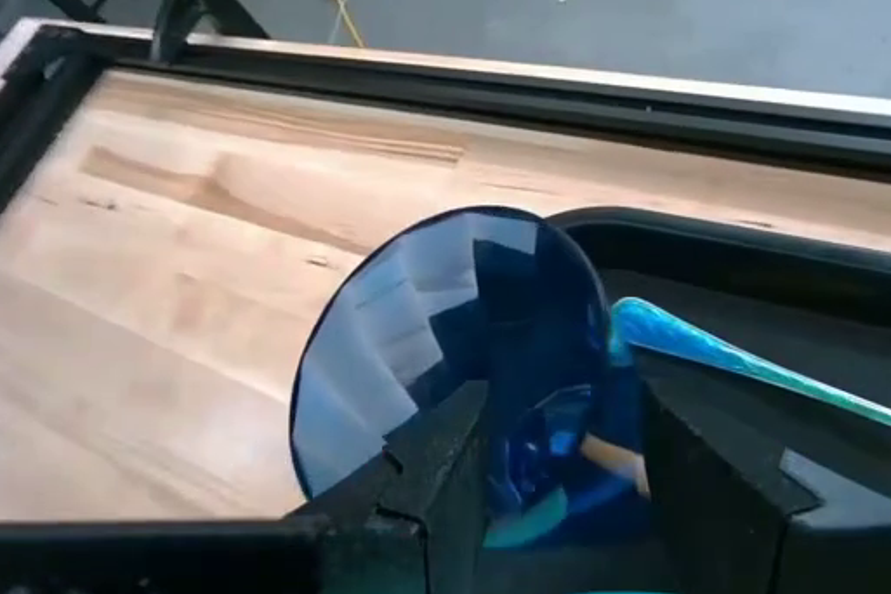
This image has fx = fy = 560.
How far past the fingertips, in the pointing direction, is the blue utensil @ x=697, y=344? Answer in inches. Roughly is fine. Digits only.
5
Does the hand's line of travel pass the blue utensil @ x=697, y=344 at a distance of 2 inches or less? Reply YES or NO.
NO
